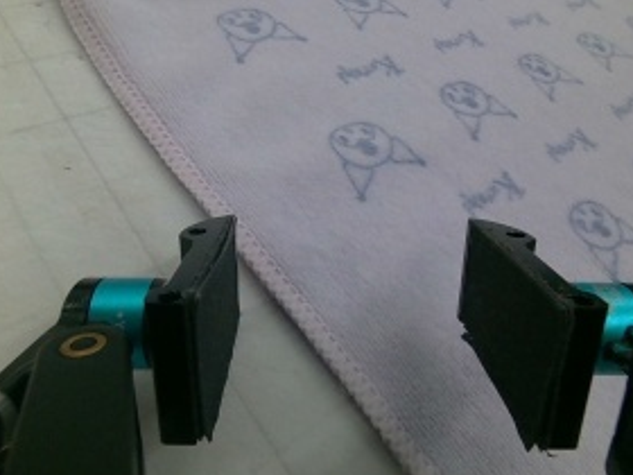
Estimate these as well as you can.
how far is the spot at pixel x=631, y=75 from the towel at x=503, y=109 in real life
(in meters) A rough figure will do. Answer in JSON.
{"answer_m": 0.10}
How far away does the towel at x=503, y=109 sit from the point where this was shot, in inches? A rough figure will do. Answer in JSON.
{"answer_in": 7}
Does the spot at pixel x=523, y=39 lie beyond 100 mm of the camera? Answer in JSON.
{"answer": true}
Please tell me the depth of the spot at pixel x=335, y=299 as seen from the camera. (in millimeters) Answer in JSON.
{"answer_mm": 119}
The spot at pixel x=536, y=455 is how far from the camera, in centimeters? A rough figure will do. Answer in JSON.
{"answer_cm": 11}
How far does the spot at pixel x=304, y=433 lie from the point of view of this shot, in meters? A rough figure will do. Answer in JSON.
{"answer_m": 0.10}
